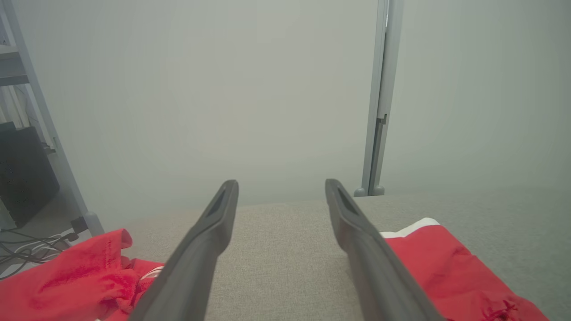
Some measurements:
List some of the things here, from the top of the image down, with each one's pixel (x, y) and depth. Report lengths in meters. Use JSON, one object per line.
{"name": "grey partition panel", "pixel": [382, 95], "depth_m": 0.704}
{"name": "red cloth", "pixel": [91, 280], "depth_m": 0.226}
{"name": "red cloth", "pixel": [461, 287], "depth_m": 0.228}

